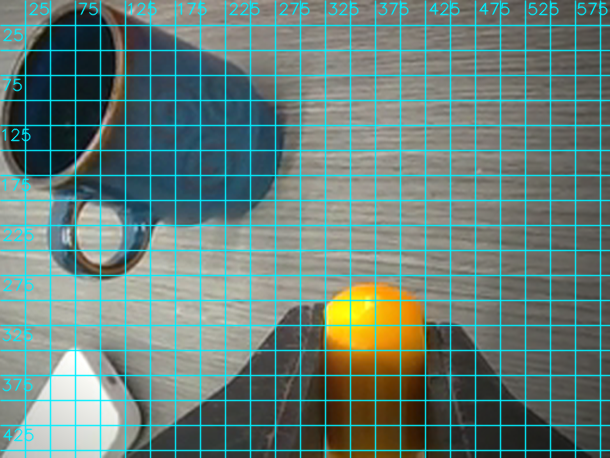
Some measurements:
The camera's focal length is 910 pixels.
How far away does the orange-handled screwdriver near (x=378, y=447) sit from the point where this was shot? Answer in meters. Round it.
0.13
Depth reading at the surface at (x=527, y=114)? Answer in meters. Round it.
0.27
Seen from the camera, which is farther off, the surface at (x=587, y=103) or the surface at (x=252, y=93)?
surface at (x=252, y=93)
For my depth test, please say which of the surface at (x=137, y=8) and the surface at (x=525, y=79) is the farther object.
surface at (x=137, y=8)
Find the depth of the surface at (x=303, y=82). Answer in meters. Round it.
0.34
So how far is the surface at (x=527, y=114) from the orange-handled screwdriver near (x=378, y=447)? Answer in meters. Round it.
0.16
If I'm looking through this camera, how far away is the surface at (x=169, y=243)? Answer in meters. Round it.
0.37
